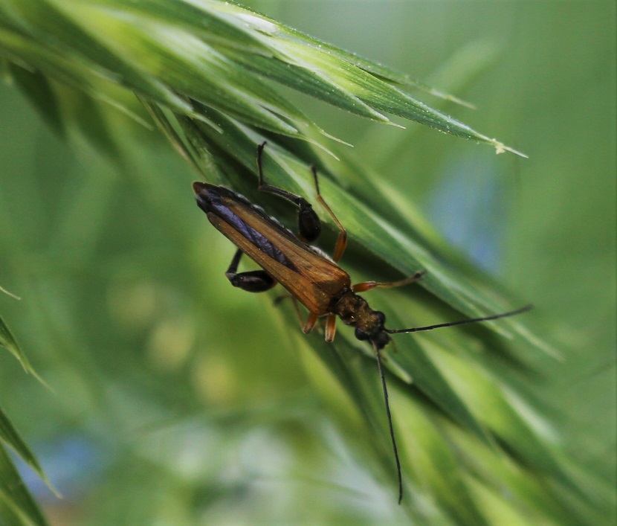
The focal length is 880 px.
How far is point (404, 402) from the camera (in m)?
0.03
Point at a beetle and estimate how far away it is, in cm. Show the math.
Location: (305, 267)
Edge pixels: (192, 184), (401, 472)
Span in pixels = sqrt((401 - 192)^2 + (472 - 184)^2) = 356 px
Physical span ≈ 1.4 cm
Depth = focal length * physical span / span in pixels = 880 * 1.4 / 356 = 3.5 cm
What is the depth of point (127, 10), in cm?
2.2
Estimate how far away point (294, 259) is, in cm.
3.6
